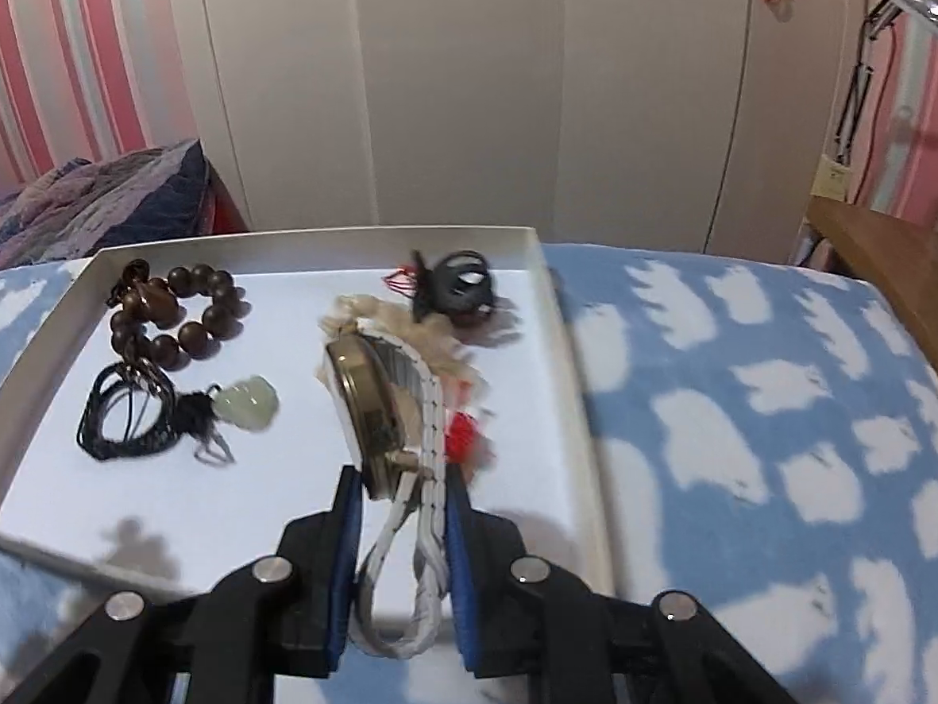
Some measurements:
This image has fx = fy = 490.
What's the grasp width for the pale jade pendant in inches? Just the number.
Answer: 1.4
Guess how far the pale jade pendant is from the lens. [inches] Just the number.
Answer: 9.8
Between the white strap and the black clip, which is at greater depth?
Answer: black clip
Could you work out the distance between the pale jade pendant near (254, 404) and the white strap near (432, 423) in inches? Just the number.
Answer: 6.3
